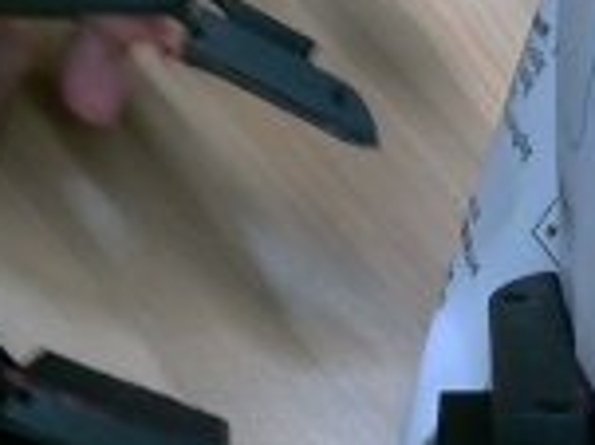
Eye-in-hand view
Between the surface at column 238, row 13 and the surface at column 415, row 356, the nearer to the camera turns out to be the surface at column 238, row 13.
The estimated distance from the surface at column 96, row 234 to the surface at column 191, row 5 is 10.1 centimeters.
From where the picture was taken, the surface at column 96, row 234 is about 25.5 centimeters away.
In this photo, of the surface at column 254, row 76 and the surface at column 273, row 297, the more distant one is the surface at column 273, row 297.
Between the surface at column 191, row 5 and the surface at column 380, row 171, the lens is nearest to the surface at column 191, row 5.
